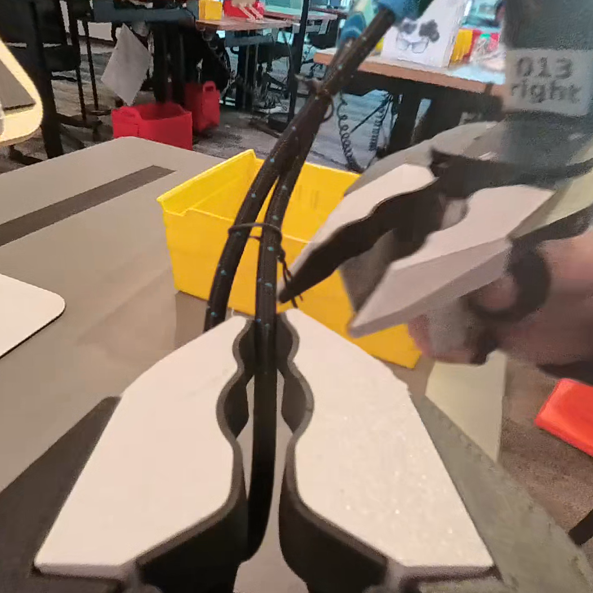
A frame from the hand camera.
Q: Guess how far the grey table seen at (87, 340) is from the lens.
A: 0.409 m
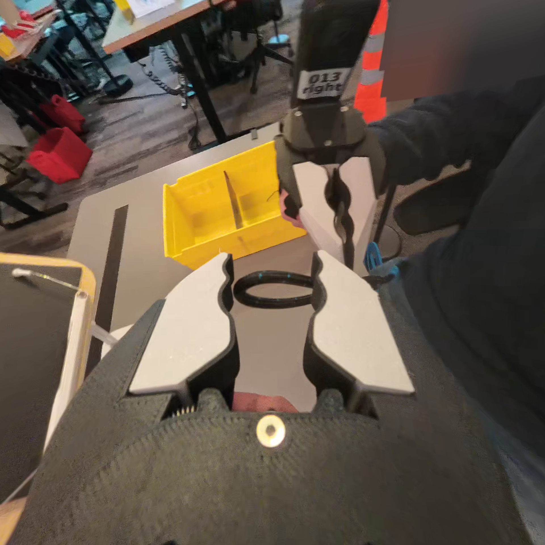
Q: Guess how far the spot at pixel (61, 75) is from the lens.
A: 2.896 m
